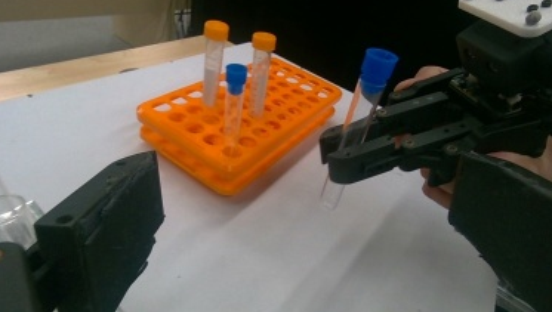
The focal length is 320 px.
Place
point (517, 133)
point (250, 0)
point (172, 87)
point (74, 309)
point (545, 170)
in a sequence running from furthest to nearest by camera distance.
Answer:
point (250, 0)
point (172, 87)
point (545, 170)
point (517, 133)
point (74, 309)

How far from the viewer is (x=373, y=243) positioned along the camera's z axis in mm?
300

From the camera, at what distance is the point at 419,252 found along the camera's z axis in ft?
0.997

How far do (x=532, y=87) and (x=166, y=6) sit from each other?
188.0cm

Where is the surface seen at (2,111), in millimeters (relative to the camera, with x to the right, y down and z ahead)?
(-283, -46, 326)

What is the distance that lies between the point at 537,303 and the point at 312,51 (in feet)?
4.083

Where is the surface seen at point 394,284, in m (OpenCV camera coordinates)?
(0.100, 0.109, 0.270)

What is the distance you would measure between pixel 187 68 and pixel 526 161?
1.431 ft

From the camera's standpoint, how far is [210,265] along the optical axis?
0.809ft

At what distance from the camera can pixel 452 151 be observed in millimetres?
178

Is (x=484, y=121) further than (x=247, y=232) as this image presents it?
No

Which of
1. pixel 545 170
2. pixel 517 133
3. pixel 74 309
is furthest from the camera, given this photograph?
pixel 545 170

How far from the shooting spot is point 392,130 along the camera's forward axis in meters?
0.224

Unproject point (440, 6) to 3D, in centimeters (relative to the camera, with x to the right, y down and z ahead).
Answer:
(45.2, -41.1, 88.8)

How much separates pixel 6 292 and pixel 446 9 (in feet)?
3.481

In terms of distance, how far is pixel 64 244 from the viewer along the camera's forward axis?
0.062 meters

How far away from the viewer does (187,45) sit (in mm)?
616

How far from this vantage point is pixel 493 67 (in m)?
0.179

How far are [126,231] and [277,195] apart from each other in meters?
0.250

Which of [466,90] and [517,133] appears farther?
[466,90]

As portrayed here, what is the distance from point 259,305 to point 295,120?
0.190 metres

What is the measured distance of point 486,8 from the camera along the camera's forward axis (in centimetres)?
17.5
